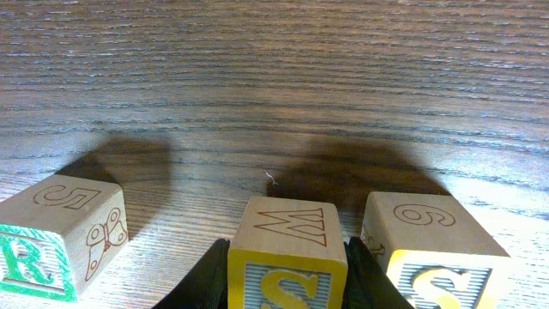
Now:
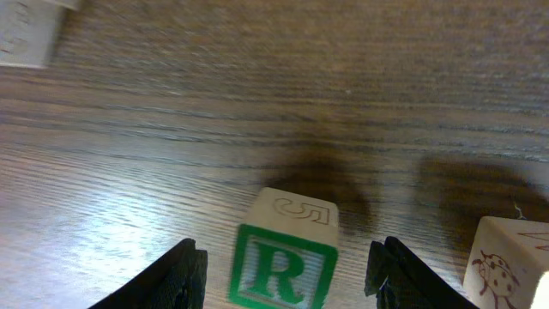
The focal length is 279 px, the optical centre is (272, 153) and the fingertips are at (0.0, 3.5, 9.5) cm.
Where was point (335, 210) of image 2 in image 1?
[115, 191]
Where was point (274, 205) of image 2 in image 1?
[37, 194]
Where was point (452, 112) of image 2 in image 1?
[189, 89]
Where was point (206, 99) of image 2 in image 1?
out of view
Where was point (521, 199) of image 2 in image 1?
[271, 167]
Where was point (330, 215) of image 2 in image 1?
[94, 198]
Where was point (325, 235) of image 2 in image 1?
[60, 221]
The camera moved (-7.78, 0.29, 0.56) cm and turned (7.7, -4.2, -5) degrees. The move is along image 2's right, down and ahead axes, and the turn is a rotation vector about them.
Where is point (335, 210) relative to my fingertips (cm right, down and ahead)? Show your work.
Same point in image 1: (115, 191)
Lens distortion: small
With the camera's turn undone = (115, 191) rotated by (-7.7, 4.2, 5) degrees = (133, 215)
Parallax in x = 133 - 335 = -202 px
Pixels from centre = 133 - 272 = -139 px
Depth = (focal length × move right - pixels from centre × move ahead) / parallax = (279 × (-7.78) - (-139) × 0.56) / (-202) = (-2170.62 - (-77.84)) / (-202) = -2092.78 / (-202) = 10.4 cm
Right of the camera = (x - centre x) × depth / focal length = (335 - 272) × 10.4 / 279 = 2.3 cm
Down from the camera = (y - centre y) × depth / focal length = (210 - 153) × 10.4 / 279 = 2.1 cm
Offset = (right, down, depth) - fingertips = (2.3, 2.1, 10.4) - (0.0, 3.5, 9.5) = (2.3, -1.4, 0.9) cm
Between the fingers? maybe
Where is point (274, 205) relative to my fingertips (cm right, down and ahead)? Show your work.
Same point in image 1: (37, 194)
Lens distortion: small
With the camera's turn undone = (37, 194) rotated by (-7.7, 4.2, 5) degrees = (61, 210)
Parallax in x = 61 - 274 = -213 px
Pixels from centre = 61 - 272 = -211 px
Depth = (focal length × move right - pixels from centre × move ahead) / parallax = (279 × (-7.78) - (-211) × 0.56) / (-213) = (-2170.62 - (-118.16)) / (-213) = -2052.46 / (-213) = 9.6 cm
Right of the camera = (x - centre x) × depth / focal length = (274 - 272) × 9.6 / 279 = 0.1 cm
Down from the camera = (y - centre y) × depth / focal length = (205 - 153) × 9.6 / 279 = 1.8 cm
Offset = (right, down, depth) - fingertips = (0.1, 1.8, 9.6) - (0.0, 3.5, 9.5) = (0.1, -1.7, 0.1) cm
Between the fingers? maybe
